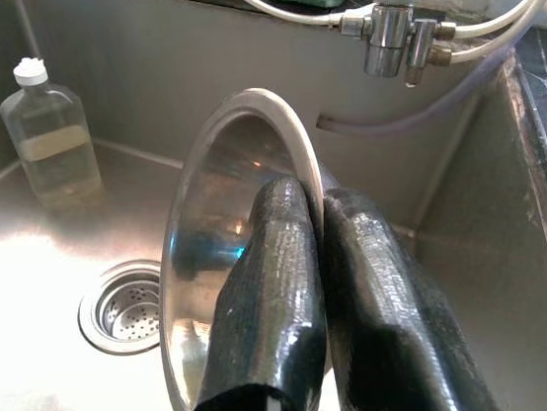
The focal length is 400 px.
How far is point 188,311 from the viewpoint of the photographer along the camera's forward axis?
0.176 m

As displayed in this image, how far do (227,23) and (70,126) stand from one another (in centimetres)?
21.0

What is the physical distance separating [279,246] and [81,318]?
1.295 ft

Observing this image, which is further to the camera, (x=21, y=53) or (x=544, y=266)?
(x=21, y=53)

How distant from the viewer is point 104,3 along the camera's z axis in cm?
42.5

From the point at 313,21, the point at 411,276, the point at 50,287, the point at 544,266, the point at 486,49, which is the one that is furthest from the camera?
the point at 50,287

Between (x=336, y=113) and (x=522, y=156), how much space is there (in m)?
0.214

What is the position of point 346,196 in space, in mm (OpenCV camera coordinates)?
(15, -2, 84)

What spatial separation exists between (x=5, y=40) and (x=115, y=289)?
1.060 ft

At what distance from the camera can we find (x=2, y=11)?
1.450 feet

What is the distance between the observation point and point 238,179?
166mm

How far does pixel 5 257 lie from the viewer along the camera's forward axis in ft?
1.419

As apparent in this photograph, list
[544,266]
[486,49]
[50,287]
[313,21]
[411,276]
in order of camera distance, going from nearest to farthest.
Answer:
[411,276]
[544,266]
[486,49]
[313,21]
[50,287]

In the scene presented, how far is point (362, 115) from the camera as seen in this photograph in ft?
1.335

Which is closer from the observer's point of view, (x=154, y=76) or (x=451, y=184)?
(x=451, y=184)

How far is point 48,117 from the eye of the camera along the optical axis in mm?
418

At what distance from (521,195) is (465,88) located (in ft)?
0.522

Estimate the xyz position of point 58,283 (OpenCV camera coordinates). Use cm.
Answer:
(-23.0, 8.3, 42.1)

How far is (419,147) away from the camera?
40.5 cm

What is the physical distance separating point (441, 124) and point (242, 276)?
1.204 feet

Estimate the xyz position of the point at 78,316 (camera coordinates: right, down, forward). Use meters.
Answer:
(-0.196, 0.111, 0.396)

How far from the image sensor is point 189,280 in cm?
18.0

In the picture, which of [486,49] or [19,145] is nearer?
[486,49]
